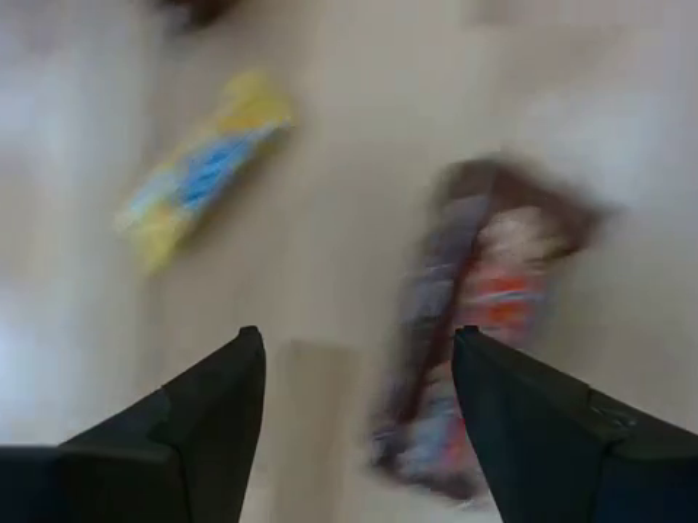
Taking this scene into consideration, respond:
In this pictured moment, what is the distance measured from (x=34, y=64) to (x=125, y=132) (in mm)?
41

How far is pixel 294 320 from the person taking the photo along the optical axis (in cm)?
14.7

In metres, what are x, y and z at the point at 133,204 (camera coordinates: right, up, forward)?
(-0.071, 0.019, 0.150)

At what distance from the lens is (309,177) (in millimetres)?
141

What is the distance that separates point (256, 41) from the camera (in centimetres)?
13.8

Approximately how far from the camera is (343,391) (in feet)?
0.48

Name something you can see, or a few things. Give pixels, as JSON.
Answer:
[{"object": "brown-wrapped candy", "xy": [503, 288]}]

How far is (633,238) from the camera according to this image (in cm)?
13.0

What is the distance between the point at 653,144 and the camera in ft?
0.41

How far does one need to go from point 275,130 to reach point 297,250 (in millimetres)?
37

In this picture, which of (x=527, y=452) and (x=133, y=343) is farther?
(x=133, y=343)

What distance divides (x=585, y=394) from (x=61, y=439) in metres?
0.18

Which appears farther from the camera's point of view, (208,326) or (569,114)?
(208,326)

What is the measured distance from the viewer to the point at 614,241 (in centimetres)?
13.0

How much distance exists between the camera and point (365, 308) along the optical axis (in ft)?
0.47

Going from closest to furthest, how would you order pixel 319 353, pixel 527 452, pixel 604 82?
pixel 527 452 < pixel 604 82 < pixel 319 353

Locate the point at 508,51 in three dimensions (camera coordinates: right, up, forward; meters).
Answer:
(0.042, 0.056, 0.128)
